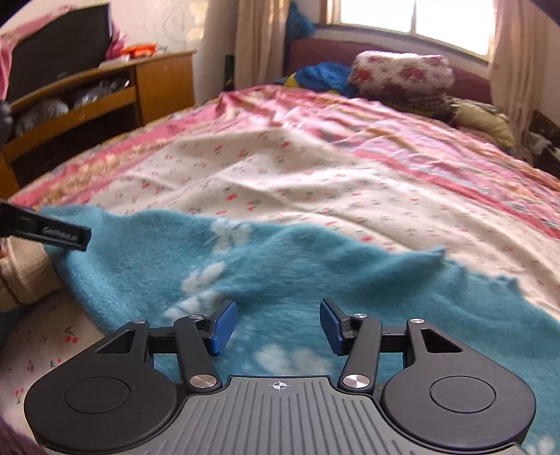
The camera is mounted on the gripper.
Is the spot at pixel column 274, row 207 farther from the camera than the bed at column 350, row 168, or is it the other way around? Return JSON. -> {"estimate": "bed at column 350, row 168"}
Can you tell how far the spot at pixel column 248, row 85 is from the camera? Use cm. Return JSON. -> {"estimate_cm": 178.0}
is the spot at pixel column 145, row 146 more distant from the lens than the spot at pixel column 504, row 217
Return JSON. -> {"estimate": true}
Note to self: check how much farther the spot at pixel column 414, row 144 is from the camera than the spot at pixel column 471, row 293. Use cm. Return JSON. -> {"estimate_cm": 32.3}
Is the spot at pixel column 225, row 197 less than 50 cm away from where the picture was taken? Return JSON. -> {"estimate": true}
